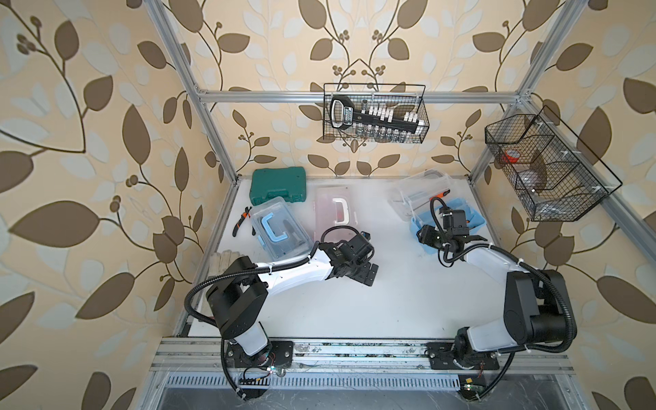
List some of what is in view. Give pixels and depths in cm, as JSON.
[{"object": "black socket wrench set", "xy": [372, 122], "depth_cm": 86.1}, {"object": "aluminium base rail", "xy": [193, 364], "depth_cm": 73.3}, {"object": "aluminium frame post", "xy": [185, 68], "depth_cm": 85.2}, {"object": "green plastic tool case", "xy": [288, 183], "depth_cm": 117.7}, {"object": "red tape roll", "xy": [510, 155], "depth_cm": 81.9}]
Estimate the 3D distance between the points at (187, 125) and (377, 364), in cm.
102.2
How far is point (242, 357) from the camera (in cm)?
74.3
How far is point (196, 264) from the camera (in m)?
0.980
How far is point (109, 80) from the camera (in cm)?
60.8
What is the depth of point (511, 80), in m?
0.899
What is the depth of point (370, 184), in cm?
123.6
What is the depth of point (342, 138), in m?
1.105
